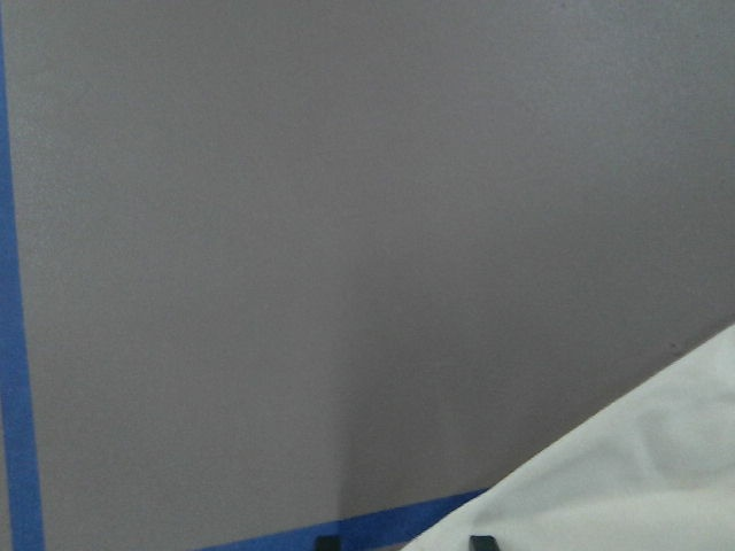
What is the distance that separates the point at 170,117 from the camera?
7.38 inches

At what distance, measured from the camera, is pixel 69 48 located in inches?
7.63

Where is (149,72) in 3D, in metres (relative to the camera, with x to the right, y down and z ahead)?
(-0.078, -0.074, 0.191)

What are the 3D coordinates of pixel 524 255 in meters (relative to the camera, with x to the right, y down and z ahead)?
(0.051, -0.008, 0.174)

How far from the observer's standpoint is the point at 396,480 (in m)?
0.16

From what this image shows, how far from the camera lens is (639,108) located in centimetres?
18.2

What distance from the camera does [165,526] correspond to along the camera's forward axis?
6.38 inches

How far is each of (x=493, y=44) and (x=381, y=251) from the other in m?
0.09

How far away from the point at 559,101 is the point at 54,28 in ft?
0.60

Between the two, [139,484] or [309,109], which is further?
[309,109]

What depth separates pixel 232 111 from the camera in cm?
18.7

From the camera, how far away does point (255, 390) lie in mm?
169

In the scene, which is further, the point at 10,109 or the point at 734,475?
the point at 10,109

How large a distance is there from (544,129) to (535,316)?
6.4 centimetres

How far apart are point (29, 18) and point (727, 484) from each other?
28.2 cm

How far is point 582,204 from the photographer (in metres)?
0.18

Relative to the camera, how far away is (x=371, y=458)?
0.16 metres

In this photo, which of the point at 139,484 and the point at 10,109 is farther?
the point at 10,109

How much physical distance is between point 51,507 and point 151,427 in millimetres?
38

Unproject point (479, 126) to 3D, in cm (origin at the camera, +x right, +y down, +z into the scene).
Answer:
(3.8, -5.2, 18.3)

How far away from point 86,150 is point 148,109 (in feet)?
0.09
